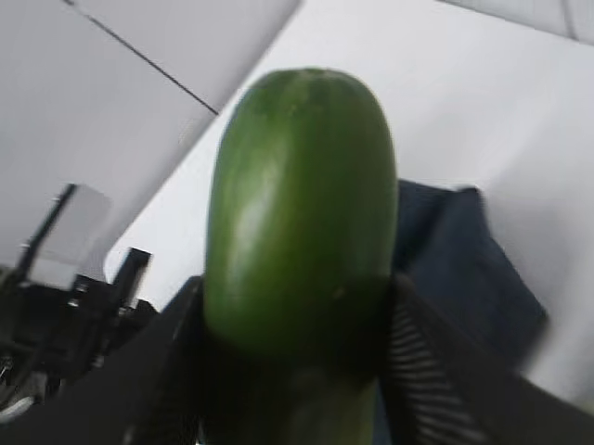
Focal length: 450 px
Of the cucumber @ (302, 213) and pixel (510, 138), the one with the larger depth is pixel (510, 138).
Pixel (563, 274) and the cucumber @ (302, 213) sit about 36.5cm from each other.
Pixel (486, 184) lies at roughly 44.6cm from the camera.
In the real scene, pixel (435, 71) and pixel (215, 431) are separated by 52.3cm, point to point.
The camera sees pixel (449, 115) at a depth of 50.5cm.
